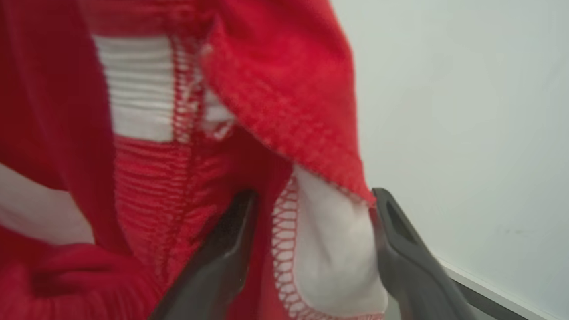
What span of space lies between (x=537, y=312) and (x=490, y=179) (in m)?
0.277

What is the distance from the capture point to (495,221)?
0.553 m

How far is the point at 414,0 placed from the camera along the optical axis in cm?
55.9

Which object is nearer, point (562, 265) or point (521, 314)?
point (562, 265)

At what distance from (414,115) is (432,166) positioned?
10.6 cm

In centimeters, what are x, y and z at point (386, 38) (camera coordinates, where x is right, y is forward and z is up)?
(19.2, 61.8, 22.8)

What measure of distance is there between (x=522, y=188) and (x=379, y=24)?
1.287 ft

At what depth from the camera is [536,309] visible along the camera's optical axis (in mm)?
535

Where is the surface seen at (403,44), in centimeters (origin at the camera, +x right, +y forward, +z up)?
(21.8, 59.7, 21.2)

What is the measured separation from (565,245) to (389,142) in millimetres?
365

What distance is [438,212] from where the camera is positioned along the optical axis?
0.635 meters

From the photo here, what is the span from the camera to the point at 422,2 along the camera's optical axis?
1.802ft

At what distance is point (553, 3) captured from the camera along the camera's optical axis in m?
0.415

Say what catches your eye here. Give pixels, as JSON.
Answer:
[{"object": "white hem", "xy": [327, 258]}]

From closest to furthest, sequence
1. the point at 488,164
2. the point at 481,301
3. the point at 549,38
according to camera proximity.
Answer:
the point at 549,38, the point at 488,164, the point at 481,301

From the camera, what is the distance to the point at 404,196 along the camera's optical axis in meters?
0.686

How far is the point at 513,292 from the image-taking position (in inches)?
22.06

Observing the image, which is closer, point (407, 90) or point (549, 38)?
point (549, 38)
